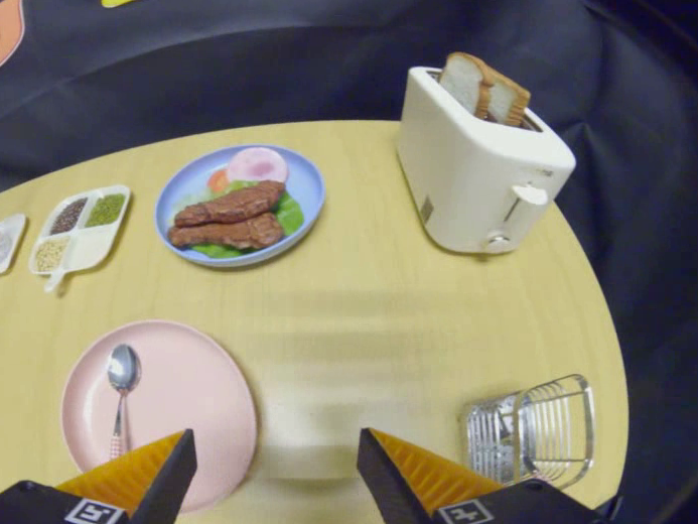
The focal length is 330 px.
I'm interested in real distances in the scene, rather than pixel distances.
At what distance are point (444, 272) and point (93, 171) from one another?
0.598 metres

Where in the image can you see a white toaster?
(475, 171)

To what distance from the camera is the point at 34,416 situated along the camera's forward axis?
18.2cm

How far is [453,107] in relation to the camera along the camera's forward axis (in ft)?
0.869

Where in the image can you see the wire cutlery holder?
(530,431)

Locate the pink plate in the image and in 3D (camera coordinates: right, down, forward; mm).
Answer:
(182,384), at (-146, 125, 243)

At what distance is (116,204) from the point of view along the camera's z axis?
362 millimetres

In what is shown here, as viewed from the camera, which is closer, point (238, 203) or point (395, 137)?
point (238, 203)

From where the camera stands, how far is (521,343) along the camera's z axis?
306 millimetres

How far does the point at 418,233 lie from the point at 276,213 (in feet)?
0.558

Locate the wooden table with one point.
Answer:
(360, 333)

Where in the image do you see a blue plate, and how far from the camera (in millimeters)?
(306, 193), 390 millimeters

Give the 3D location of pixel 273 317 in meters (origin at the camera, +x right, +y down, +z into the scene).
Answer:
(-0.072, 0.062, 0.304)

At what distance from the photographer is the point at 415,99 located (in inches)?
13.08

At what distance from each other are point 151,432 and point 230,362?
0.366 ft

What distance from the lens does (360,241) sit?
37.0cm

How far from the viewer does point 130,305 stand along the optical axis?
11.52 inches

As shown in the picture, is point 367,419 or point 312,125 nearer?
point 367,419

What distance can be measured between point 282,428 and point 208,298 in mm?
167

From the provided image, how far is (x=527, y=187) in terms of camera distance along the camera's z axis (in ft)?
0.841

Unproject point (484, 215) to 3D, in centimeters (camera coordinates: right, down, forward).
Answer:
(13.5, -5.5, 29.7)

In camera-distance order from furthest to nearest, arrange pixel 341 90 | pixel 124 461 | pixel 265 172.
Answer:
1. pixel 341 90
2. pixel 265 172
3. pixel 124 461

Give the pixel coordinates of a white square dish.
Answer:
(8, 249)
